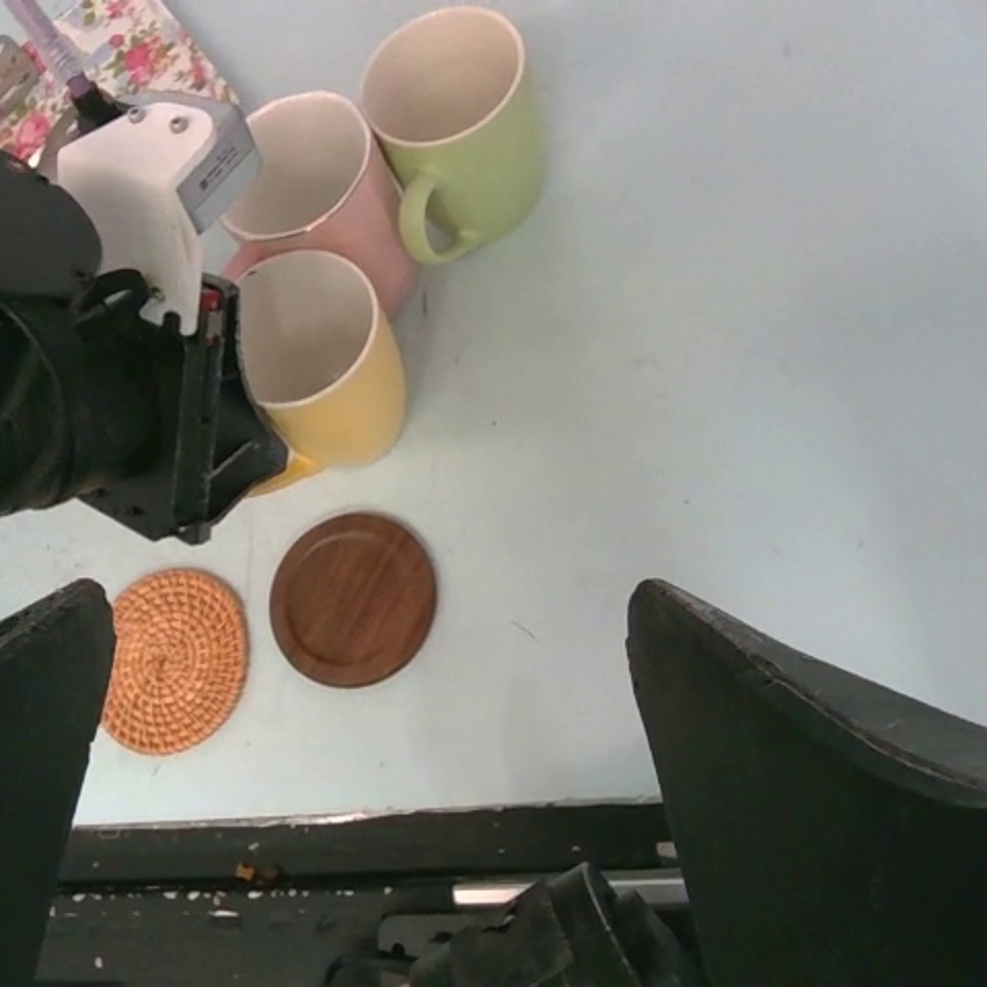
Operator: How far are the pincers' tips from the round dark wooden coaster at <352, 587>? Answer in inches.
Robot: 12.1 inches.
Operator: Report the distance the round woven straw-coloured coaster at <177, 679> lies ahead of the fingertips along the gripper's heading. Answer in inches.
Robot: 5.6 inches.
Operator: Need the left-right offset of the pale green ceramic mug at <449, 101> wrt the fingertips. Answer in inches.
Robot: Right: 1.7 inches.
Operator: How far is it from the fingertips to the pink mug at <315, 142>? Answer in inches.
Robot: 13.5 inches.
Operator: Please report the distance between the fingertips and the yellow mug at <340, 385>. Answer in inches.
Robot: 9.7 inches.
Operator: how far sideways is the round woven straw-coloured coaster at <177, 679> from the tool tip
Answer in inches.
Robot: Left: 4.0 inches.
